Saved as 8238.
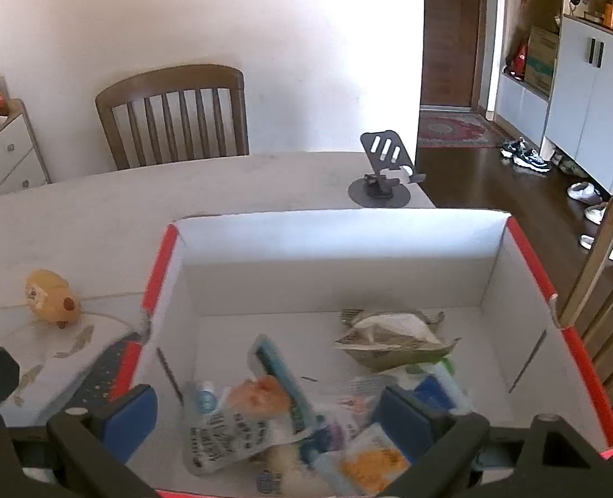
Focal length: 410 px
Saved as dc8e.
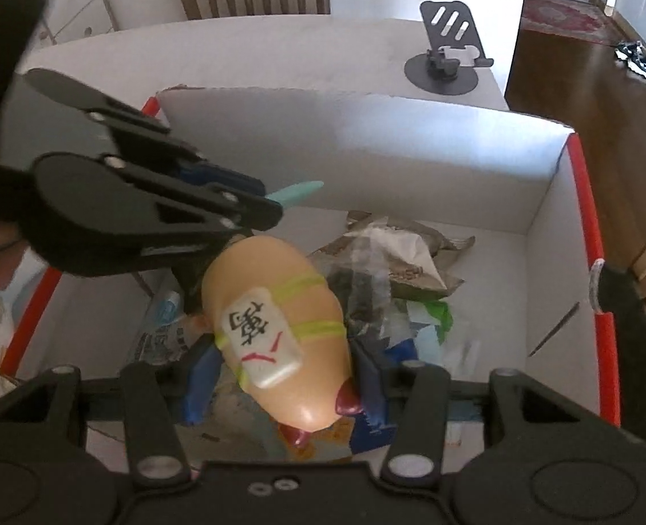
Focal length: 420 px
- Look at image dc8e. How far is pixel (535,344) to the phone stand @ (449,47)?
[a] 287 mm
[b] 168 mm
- [a]
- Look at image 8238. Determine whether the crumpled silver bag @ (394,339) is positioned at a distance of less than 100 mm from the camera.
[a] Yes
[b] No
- [b]
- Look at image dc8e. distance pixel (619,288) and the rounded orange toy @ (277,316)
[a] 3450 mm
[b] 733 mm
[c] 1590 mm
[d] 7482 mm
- [b]
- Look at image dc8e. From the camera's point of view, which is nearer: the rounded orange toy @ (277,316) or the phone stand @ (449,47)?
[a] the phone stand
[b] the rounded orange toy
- [b]
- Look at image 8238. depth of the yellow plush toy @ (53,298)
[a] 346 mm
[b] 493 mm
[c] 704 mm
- [a]
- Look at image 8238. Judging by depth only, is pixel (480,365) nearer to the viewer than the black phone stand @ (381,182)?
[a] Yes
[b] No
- [a]
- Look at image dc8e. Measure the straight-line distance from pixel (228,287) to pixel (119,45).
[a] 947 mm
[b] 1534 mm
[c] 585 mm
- [c]
